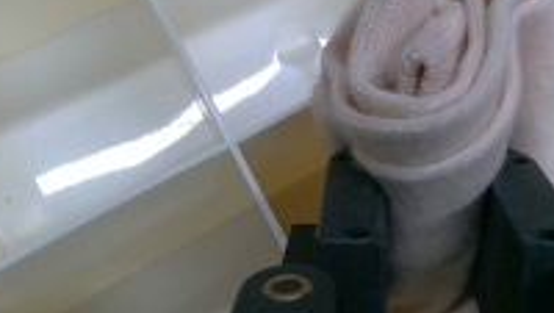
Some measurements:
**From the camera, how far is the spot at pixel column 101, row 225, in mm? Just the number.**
104

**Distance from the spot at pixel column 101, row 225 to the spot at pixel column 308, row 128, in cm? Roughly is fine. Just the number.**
4

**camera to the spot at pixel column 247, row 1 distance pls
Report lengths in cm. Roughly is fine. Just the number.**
16

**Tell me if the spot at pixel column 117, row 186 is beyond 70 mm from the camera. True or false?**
true

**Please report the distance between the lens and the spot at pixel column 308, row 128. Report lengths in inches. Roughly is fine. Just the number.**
4

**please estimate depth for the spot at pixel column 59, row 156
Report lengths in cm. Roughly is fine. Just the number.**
15

